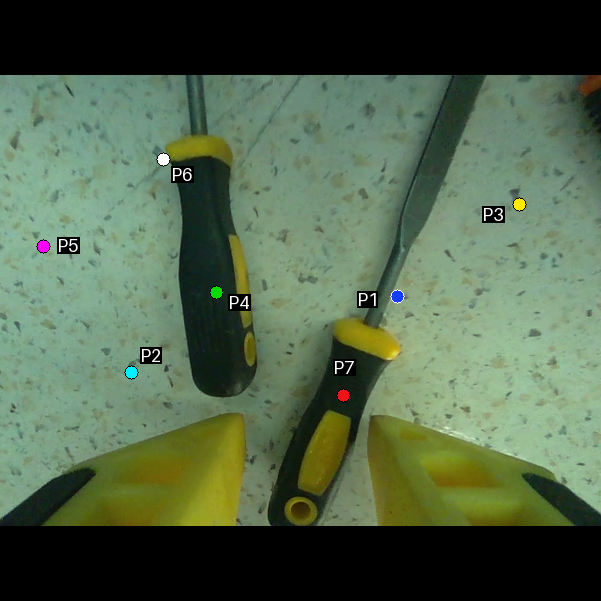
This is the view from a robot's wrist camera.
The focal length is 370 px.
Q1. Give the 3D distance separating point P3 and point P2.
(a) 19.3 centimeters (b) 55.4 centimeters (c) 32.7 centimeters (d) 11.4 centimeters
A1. d

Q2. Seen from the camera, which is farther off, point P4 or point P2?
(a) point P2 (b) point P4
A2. a

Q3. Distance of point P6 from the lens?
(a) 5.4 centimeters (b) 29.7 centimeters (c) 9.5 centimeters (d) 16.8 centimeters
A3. c

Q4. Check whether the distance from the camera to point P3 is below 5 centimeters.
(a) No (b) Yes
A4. a

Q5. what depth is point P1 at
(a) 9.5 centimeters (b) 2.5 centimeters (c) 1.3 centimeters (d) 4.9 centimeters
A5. a

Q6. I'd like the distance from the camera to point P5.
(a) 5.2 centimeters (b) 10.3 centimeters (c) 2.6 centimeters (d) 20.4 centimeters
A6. b

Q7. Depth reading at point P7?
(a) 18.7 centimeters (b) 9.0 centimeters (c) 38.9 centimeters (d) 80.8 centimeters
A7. b

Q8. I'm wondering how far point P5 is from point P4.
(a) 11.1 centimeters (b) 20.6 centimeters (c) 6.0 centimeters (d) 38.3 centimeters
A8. c

